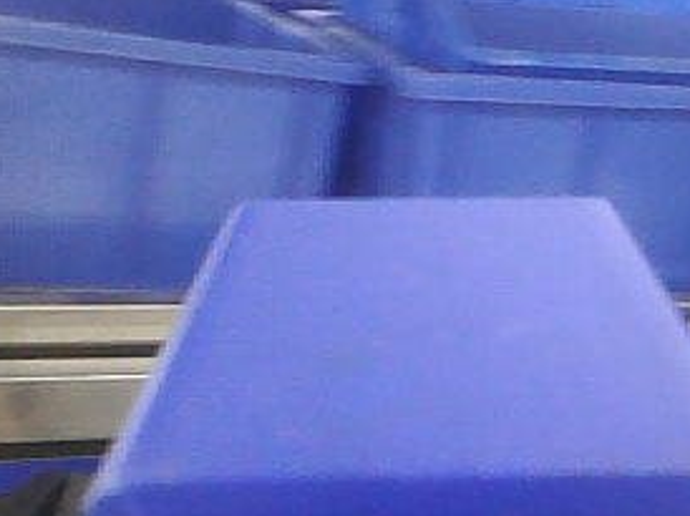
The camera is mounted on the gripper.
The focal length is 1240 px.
The spot at (628,446) — depth?
a: 2.6 cm b: 4.5 cm c: 7.7 cm
c: 7.7 cm
For this image, determine the depth of the spot at (502,159).
a: 79.3 cm b: 172.1 cm
a: 79.3 cm
The spot at (643,353) or the spot at (31,252): which one is nearer the camera?
a: the spot at (643,353) b: the spot at (31,252)
a: the spot at (643,353)
